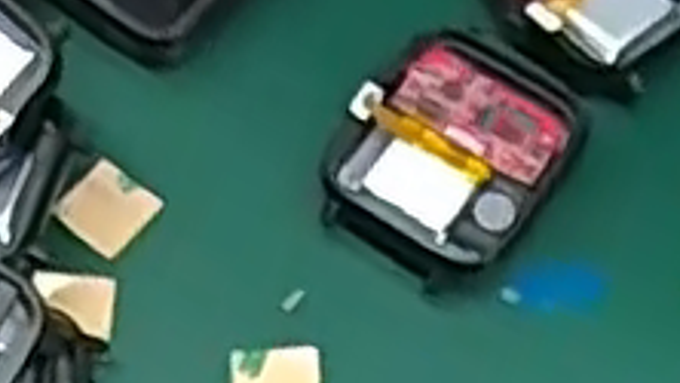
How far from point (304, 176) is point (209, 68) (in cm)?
3.1

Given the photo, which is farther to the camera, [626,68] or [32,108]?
[626,68]

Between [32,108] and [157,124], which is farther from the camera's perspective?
[157,124]

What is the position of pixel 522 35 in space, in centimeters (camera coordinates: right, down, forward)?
(3.4, -3.0, 33.0)

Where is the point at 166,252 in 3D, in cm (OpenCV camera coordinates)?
(-3.2, 1.1, 31.8)

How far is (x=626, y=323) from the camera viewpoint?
31.3 centimetres

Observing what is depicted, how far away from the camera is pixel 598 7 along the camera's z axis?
333 millimetres

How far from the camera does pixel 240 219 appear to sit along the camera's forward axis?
320 mm

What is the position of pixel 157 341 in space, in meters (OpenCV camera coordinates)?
(-0.033, 0.027, 0.309)

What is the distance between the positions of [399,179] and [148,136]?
0.159 ft

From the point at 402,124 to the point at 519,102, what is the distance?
22 mm

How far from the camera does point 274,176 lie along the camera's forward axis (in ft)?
1.06

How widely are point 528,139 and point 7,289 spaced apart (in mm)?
100

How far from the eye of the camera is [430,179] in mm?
319

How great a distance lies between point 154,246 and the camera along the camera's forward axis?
1.043ft

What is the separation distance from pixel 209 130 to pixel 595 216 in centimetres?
7.3

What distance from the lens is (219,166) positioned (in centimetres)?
32.5

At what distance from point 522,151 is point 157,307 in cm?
7.2

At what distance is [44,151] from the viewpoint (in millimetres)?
302

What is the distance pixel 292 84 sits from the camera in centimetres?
33.4
